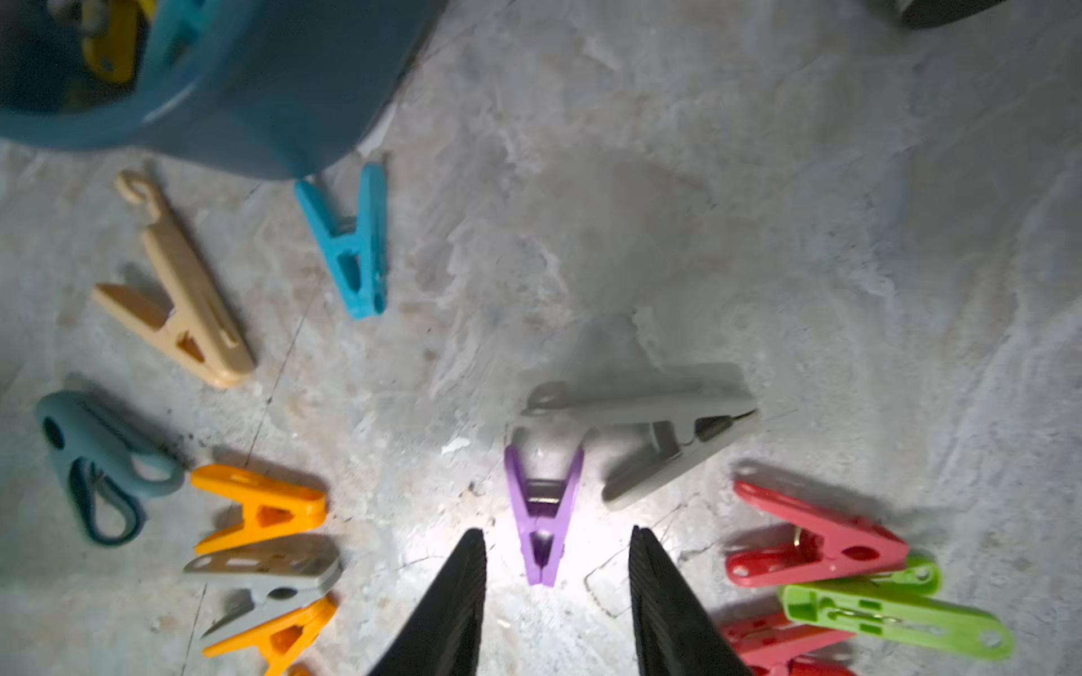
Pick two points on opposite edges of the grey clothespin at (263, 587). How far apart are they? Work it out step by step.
Actual size ≈ 2.7 cm
Opposite edges: (247, 546), (275, 617)
Size in the image = √((275 − 247)² + (617 − 546)²) = 76 px
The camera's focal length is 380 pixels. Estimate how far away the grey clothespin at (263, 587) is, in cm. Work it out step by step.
Depth = focal length × actual size ÷ size in the image = 380 × 2.7 ÷ 76 = 13.5 cm
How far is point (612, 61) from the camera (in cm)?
13.1
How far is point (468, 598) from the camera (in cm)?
7.7
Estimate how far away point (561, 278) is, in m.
0.137
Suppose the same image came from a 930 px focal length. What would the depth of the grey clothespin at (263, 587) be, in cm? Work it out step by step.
Depth = focal length × actual size ÷ size in the image = 930 × 2.7 ÷ 76 = 33.0 cm
